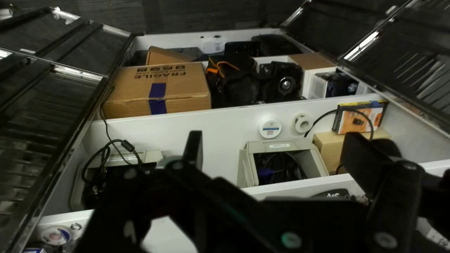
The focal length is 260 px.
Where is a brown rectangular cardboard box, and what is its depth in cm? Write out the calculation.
Position in the image: (156, 89)
Edge pixels: (111, 93), (207, 84)
Size in pixels = sqrt((207 - 111)**2 + (93 - 84)**2) = 96 px
True size ~ 30.7 cm
Depth = focal length * true size / size in pixels = 260 * 30.7 / 96 = 83.1 cm
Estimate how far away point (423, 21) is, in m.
0.780
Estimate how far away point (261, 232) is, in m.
0.070
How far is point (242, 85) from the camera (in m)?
0.916
